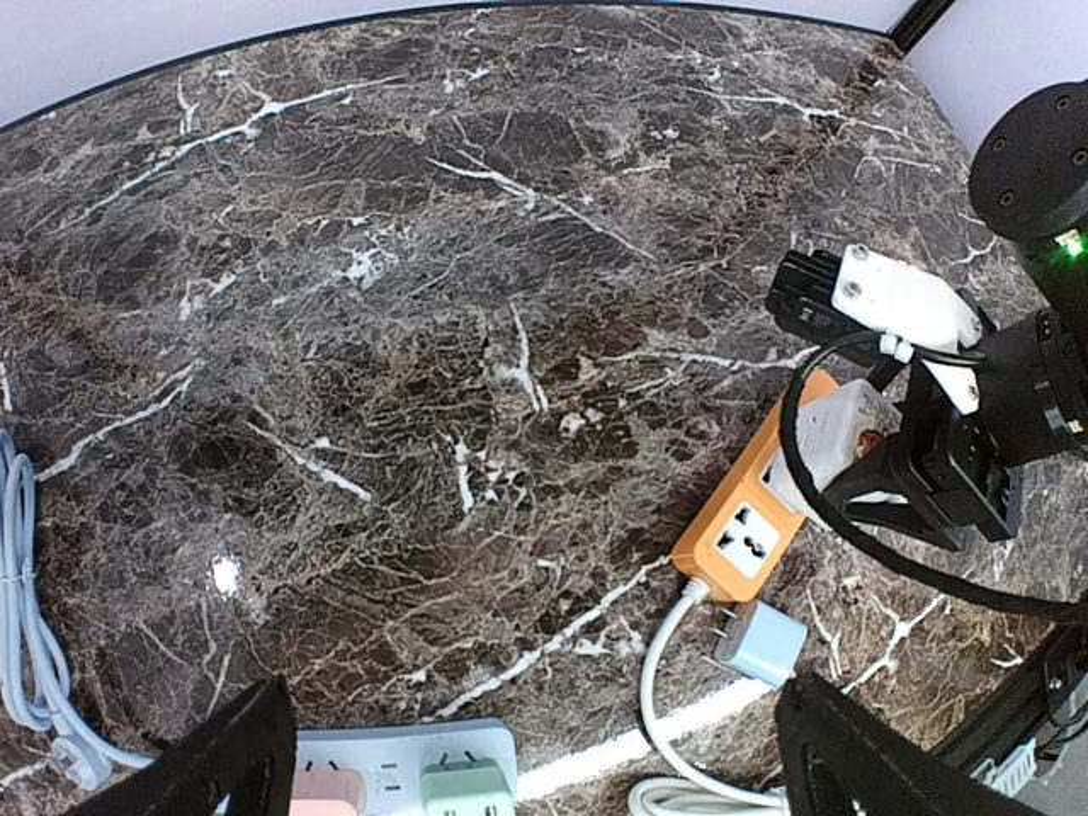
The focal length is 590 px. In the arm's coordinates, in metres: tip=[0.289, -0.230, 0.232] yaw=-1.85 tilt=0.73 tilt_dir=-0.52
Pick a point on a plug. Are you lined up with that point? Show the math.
Plug: at (760, 645)
Going straight down, the gripper lands at: (457, 622)
Offset right in the image ≈ 0.170 m
Offset up in the image ≈ -0.022 m
Image right, in the arm's axes = (cos(yaw), sin(yaw)) = (cos(-1.85), sin(-1.85)) = (-0.276, -0.961)
Image up, in the arm's axes = (-sin(yaw), cos(yaw)) = (0.961, -0.276)
Move = offset right · image right + offset up · image up = 0.170 · (-0.276, -0.961) + (-0.022) · (0.961, -0.276) = (-0.068, -0.157) m
New position = tip + move = (0.289, -0.230) + (-0.068, -0.157) = (0.221, -0.387) m
Distance to move = √((-0.068)² + (-0.157)²) = 0.171 m
Lined up (within 0.02 m)? 0.171 ≥ 0.02, so no
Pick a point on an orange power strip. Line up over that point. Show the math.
Orange power strip: at (742, 531)
Going straight down, the gripper lands at: (457, 622)
Offset right in the image ≈ 0.158 m
Offset up in the image ≈ 0.045 m
Image right, in the arm's axes = (cos(yaw), sin(yaw)) = (cos(-1.85), sin(-1.85)) = (-0.276, -0.961)
Image up, in the arm's axes = (-sin(yaw), cos(yaw)) = (0.961, -0.276)
Move = offset right · image right + offset up · image up = 0.158 · (-0.276, -0.961) + 0.045 · (0.961, -0.276) = (0.000, -0.164) m
New position = tip + move = (0.289, -0.230) + (0.000, -0.164) = (0.289, -0.394) m
Distance to move = √(0.000² + (-0.164)²) = 0.164 m
Lined up before the move (within 0.02 m)? 0.164 ≥ 0.02, so no
